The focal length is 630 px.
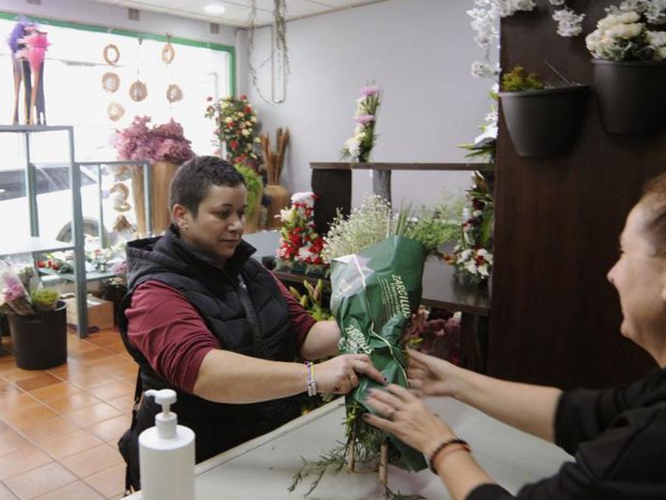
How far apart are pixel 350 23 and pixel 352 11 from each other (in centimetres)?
11

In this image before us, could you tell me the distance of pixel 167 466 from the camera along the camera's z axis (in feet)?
3.04

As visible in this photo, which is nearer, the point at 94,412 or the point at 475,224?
the point at 475,224

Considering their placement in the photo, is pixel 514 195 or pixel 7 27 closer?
pixel 514 195

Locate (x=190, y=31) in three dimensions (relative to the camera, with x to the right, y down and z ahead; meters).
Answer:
(-1.50, -2.29, 6.57)

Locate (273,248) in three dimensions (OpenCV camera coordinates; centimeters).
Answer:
(-44, -1, 457)

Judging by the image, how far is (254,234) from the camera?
4760 mm

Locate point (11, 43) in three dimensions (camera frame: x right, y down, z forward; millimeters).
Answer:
(-2405, -1547, 4573)

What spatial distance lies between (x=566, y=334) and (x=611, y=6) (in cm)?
100

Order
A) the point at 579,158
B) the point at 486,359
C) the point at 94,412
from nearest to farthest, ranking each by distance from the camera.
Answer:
the point at 579,158, the point at 486,359, the point at 94,412

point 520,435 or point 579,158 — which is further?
point 579,158

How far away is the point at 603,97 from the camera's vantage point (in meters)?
1.91

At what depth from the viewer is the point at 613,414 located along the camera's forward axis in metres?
1.17

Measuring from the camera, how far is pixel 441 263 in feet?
10.3

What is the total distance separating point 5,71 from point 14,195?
1076 millimetres

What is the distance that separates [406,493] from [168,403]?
57cm

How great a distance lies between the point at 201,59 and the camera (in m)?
6.84

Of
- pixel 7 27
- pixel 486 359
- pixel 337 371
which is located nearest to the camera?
pixel 337 371

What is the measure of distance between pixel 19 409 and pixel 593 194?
10.9ft

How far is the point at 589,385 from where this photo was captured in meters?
2.12

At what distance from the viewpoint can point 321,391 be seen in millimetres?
1308

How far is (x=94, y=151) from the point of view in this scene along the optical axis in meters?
6.02

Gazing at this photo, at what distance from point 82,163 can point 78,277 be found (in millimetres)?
923
